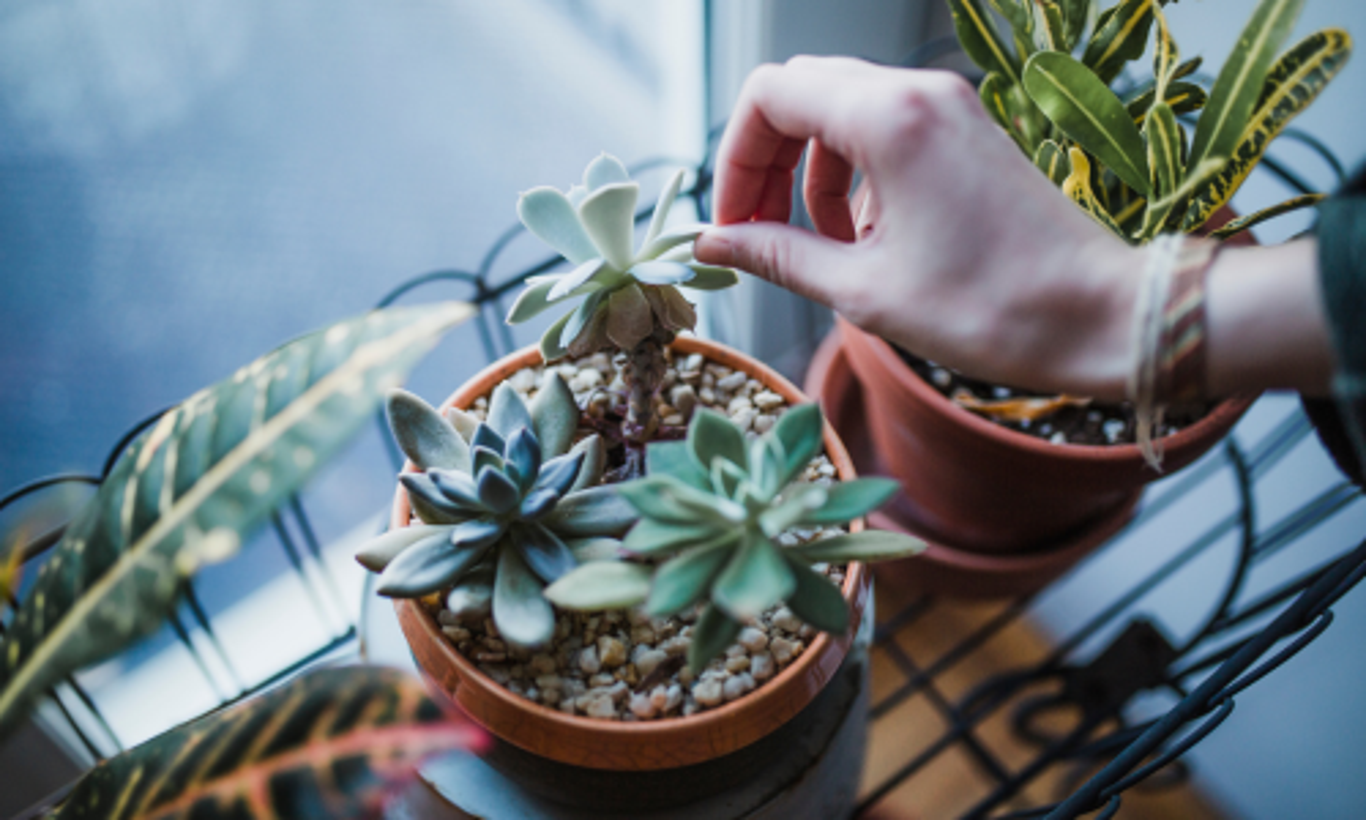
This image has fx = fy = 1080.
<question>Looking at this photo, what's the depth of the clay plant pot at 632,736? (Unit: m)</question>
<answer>0.312 m</answer>
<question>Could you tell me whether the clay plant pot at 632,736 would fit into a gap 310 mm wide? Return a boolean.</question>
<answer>true</answer>
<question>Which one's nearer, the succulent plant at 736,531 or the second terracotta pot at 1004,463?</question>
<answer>the succulent plant</answer>
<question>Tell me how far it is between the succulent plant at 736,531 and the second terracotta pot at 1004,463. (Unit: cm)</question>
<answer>17.1 cm</answer>
